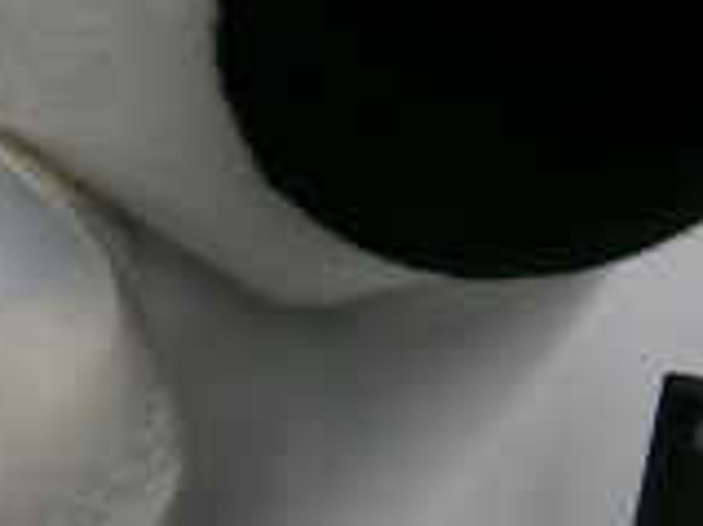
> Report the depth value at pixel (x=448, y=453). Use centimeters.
~14.3 cm
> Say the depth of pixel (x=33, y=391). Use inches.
~5.5 in
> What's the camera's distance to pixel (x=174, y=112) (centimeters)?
~10.9 cm
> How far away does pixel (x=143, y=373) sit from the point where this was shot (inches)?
~5.6 in
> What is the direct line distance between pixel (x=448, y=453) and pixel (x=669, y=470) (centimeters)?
~4.8 cm
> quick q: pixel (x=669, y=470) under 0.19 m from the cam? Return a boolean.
True
